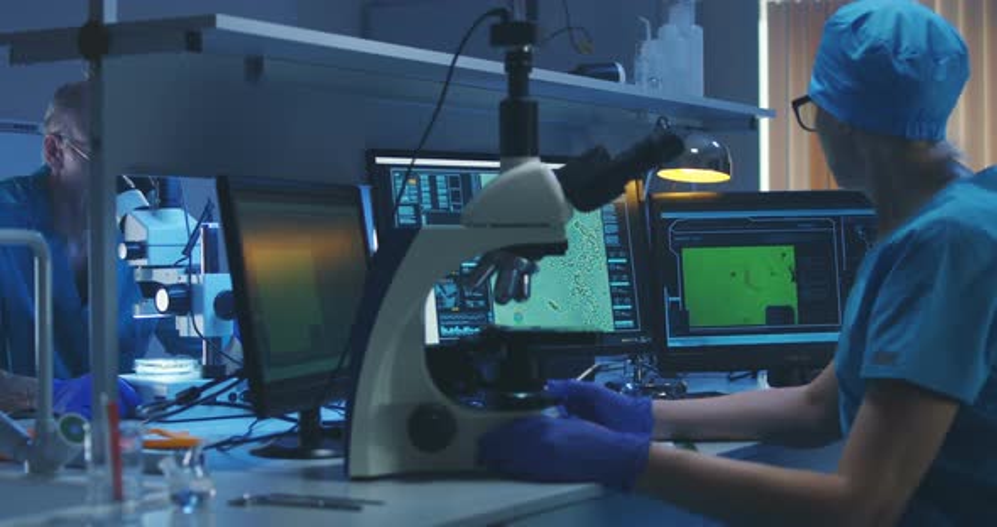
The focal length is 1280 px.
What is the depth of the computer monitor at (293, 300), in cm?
175.3
